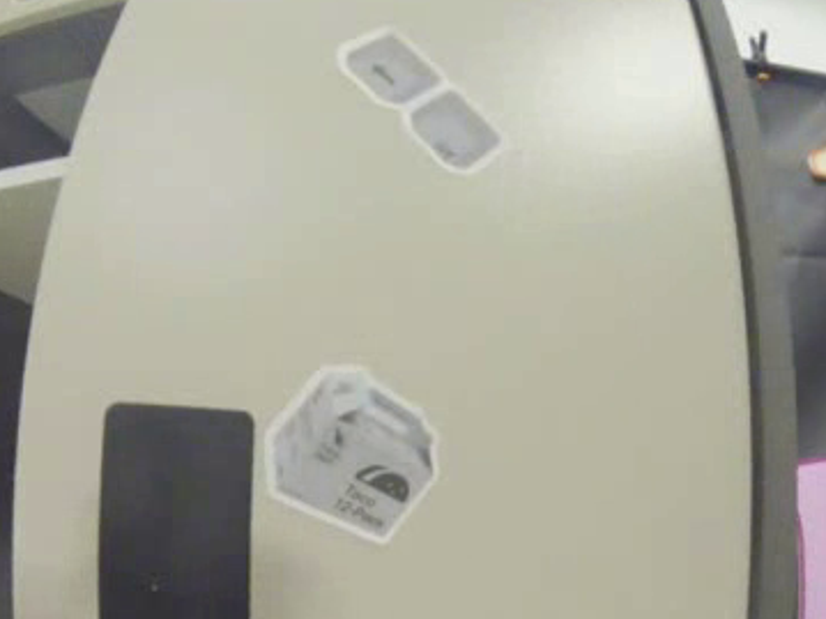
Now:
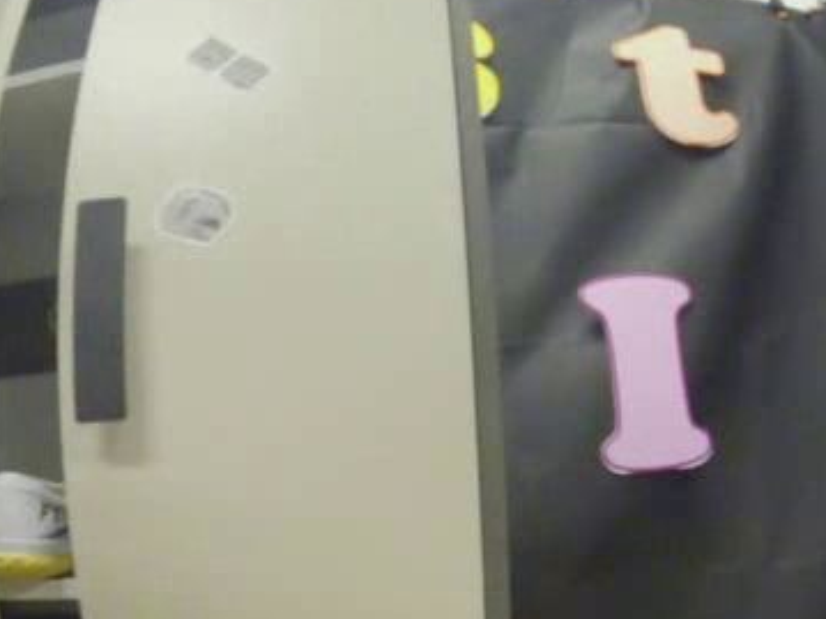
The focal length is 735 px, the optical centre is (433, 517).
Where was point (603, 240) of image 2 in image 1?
[805, 405]
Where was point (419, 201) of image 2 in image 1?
[697, 463]
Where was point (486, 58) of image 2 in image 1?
hidden
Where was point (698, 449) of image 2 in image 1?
out of view
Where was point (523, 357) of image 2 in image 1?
hidden
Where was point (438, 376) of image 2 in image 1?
out of view
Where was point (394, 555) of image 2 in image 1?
out of view
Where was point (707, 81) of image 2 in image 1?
out of view
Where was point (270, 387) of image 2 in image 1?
out of view
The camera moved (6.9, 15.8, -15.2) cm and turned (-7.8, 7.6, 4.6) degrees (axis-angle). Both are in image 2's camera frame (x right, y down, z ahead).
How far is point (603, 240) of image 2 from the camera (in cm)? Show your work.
Same point in image 1: (805, 405)
Lens distortion: too large to triangulate
Estimated depth ≈ 95.8 cm
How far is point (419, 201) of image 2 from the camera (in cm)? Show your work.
Same point in image 1: (697, 463)
Lens distortion: too large to triangulate
Estimated depth ≈ 42.3 cm
